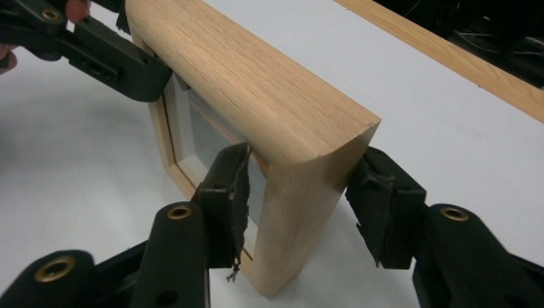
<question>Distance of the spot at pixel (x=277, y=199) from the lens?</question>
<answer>Its depth is about 0.081 meters.</answer>
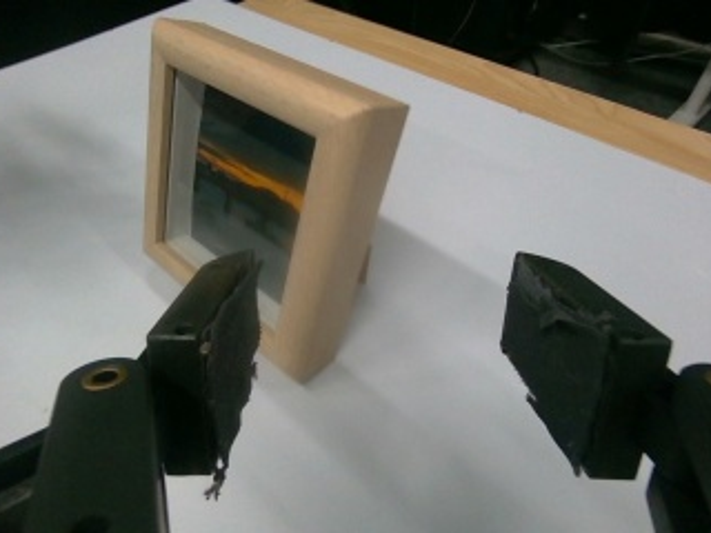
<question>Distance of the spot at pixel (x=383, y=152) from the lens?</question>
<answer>Its depth is about 0.169 meters.</answer>
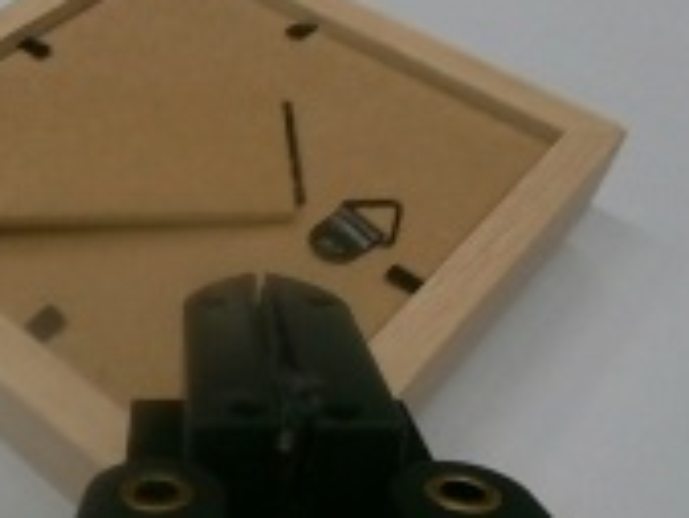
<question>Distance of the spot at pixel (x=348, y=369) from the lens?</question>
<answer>Its depth is about 0.079 meters.</answer>
